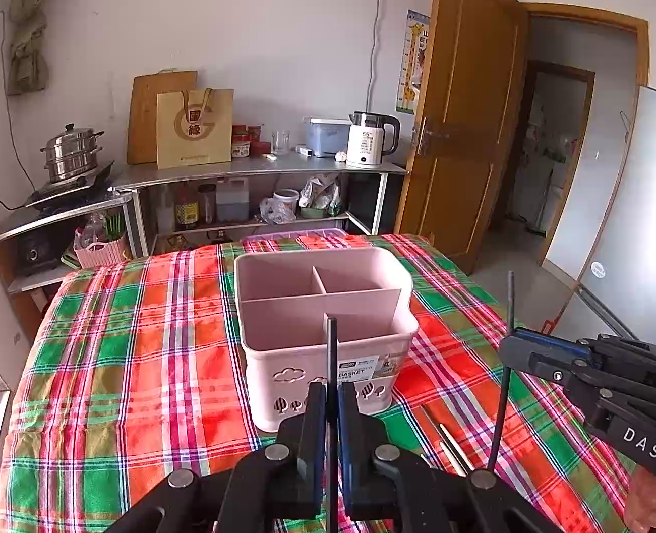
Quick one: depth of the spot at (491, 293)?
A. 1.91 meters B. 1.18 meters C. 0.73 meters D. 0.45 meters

A.

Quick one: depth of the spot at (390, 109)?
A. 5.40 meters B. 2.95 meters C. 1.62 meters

C.

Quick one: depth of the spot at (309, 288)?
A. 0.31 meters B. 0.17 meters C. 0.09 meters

A.

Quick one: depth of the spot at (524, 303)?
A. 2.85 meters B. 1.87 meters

B.

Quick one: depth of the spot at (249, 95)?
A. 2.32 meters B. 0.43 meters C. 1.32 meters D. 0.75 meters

C.

